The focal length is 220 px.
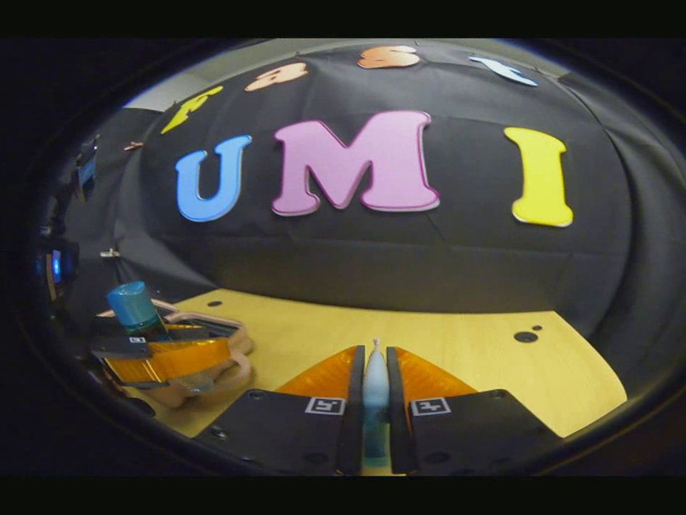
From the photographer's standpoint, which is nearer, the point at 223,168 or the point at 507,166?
the point at 507,166

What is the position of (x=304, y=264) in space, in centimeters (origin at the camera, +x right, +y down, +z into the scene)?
(-10.2, 1.9, 55.9)

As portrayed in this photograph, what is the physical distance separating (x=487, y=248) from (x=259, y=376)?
53.2 cm

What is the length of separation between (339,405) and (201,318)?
48.0 centimetres

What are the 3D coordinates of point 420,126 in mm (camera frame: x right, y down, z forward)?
(138, -303, 327)

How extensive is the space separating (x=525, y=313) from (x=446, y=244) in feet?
1.15

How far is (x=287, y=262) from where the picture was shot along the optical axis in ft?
1.88

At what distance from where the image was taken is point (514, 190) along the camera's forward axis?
316mm

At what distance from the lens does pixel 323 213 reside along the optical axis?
0.47 meters

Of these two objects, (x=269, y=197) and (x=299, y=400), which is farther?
(x=269, y=197)

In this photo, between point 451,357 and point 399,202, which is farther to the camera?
point 399,202

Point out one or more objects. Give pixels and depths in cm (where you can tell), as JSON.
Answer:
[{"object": "blue-capped bottle", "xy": [133, 307]}, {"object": "thin tube", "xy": [375, 386], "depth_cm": 8.4}]

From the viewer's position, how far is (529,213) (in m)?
0.32

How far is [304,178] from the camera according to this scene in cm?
44.6

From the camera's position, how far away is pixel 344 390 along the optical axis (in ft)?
0.26

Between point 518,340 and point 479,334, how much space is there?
10.4cm

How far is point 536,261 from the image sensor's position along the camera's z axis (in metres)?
0.36

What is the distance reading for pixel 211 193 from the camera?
0.54m
